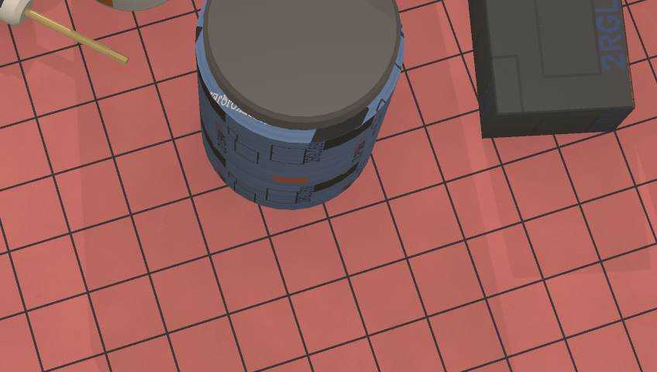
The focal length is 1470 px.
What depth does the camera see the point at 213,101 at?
Approximately 61.7 centimetres.
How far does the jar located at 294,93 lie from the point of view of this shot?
Around 59.4 centimetres.
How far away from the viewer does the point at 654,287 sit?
Depth: 74.1 centimetres.
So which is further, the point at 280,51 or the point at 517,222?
I think the point at 517,222.
